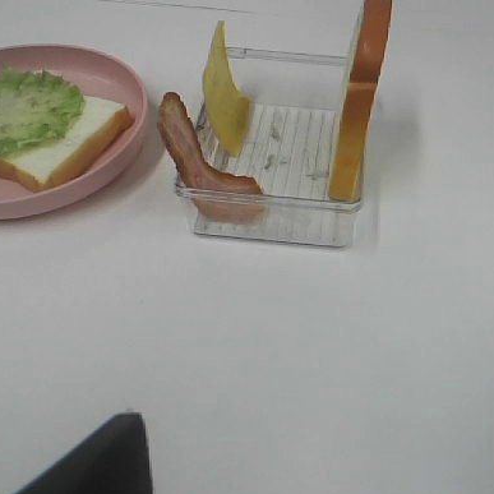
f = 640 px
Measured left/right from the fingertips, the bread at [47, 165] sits 20 cm left.
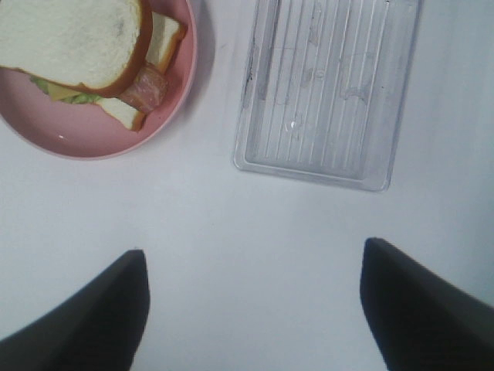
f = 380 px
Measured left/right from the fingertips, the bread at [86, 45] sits 13 cm left.
